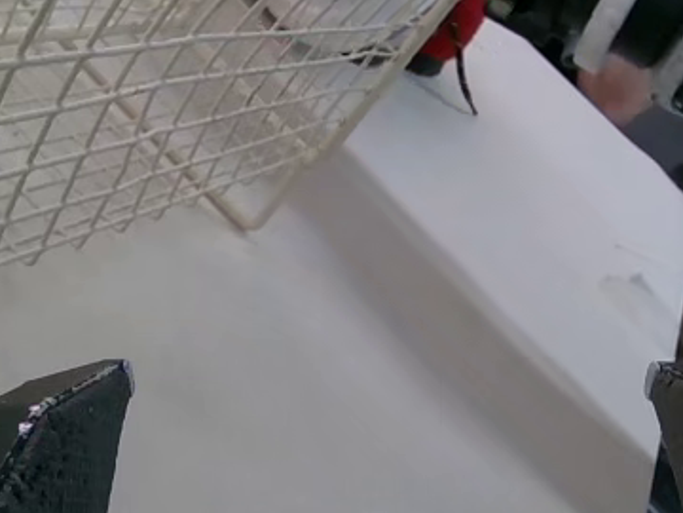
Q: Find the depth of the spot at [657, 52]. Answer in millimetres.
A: About 295 millimetres
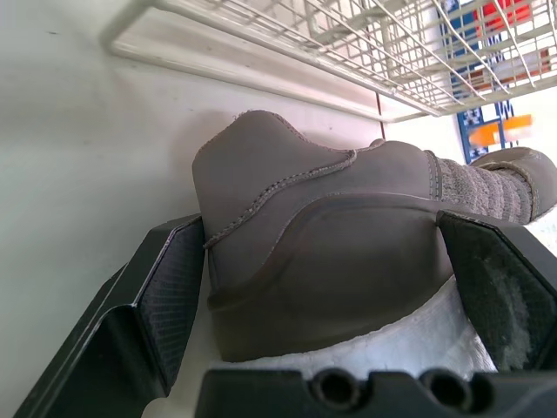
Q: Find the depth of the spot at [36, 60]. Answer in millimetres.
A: About 87 millimetres
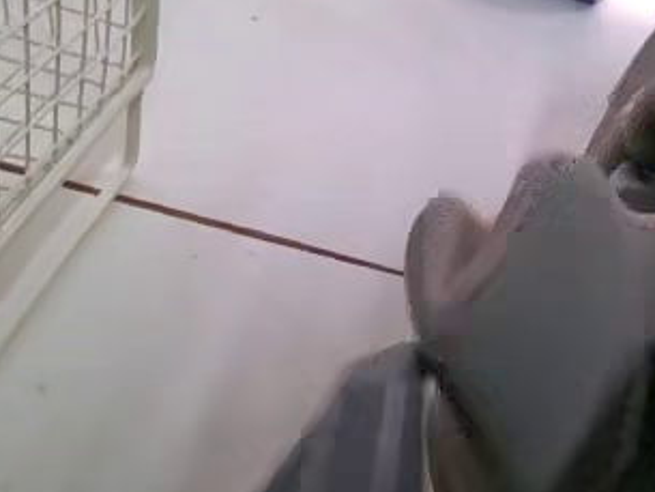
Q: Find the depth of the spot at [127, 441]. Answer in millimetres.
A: About 193 millimetres
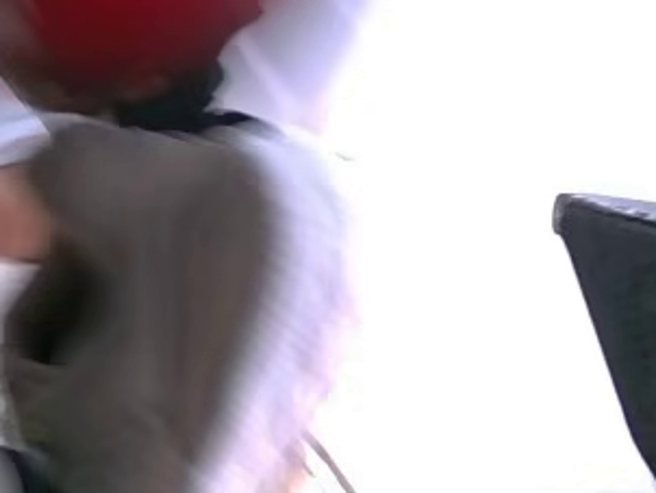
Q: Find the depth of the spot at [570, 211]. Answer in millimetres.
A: About 107 millimetres
